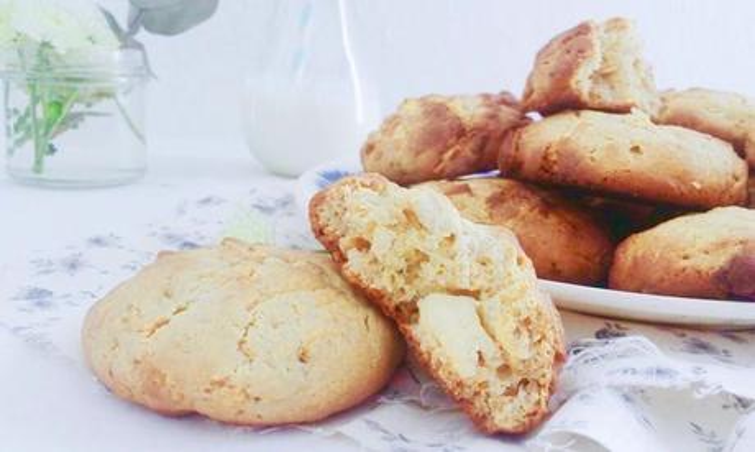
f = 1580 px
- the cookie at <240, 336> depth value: 39.5 centimetres
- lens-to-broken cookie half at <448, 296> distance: 41.3 centimetres
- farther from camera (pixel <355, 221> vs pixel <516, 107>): pixel <516, 107>
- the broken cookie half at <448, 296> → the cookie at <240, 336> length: 5.6 centimetres
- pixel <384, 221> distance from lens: 42.3 centimetres
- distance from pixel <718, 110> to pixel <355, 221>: 16.9 centimetres
